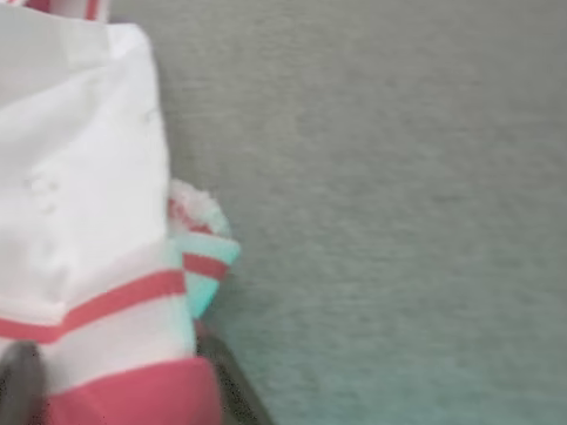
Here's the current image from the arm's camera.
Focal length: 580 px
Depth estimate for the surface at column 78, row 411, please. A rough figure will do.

The camera is 3 in from the surface at column 78, row 411.

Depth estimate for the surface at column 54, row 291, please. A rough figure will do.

The camera is 4 in from the surface at column 54, row 291.

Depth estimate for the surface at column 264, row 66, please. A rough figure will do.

The camera is 7 in from the surface at column 264, row 66.

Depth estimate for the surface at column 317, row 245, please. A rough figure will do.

The camera is 5 in from the surface at column 317, row 245.

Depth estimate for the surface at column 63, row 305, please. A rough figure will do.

The camera is 4 in from the surface at column 63, row 305.

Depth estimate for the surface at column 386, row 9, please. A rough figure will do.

The camera is 8 in from the surface at column 386, row 9.

